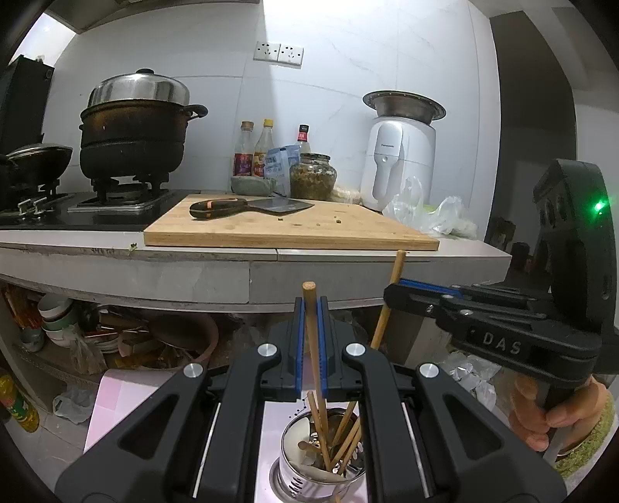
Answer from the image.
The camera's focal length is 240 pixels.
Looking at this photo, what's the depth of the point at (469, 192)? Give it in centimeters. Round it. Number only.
109
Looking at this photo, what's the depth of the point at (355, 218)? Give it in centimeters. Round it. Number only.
46
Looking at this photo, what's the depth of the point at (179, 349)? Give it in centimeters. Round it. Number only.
48
